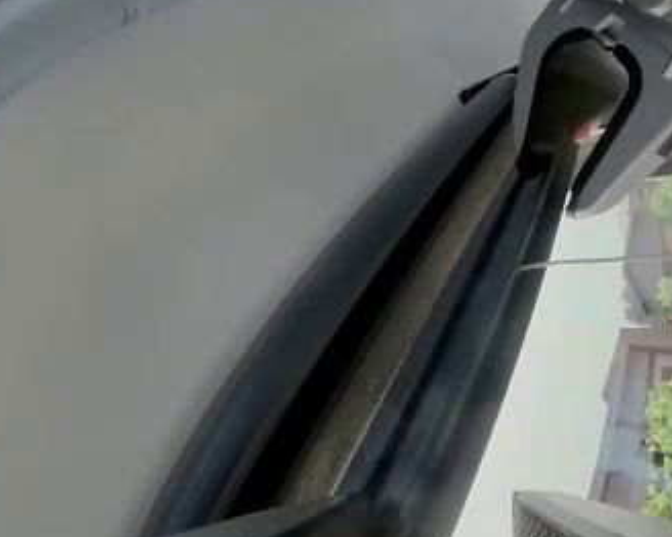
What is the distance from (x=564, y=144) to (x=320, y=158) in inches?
7.60

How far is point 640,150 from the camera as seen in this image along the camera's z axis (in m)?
0.088

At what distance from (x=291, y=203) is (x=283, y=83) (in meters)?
0.106

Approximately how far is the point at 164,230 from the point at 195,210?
25mm

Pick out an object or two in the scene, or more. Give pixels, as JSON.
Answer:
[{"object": "rail", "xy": [412, 341]}]

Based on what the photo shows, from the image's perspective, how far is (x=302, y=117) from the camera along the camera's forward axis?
0.895 ft

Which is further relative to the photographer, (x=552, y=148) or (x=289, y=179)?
(x=289, y=179)

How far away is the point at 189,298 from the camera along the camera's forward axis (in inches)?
8.32

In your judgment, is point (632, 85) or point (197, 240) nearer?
point (632, 85)

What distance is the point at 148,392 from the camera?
18.7cm

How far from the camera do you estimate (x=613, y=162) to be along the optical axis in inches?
4.00

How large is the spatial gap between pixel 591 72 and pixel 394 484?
210 mm

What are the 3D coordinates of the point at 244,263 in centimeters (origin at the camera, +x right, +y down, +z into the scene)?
(-6.6, -0.5, 23.5)

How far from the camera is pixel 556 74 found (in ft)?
0.420

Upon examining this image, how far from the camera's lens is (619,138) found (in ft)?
0.318

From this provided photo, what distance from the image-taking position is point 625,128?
0.094 metres

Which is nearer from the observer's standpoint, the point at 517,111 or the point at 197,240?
the point at 517,111

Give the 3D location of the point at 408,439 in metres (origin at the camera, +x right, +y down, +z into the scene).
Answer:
(0.021, 0.055, 0.088)
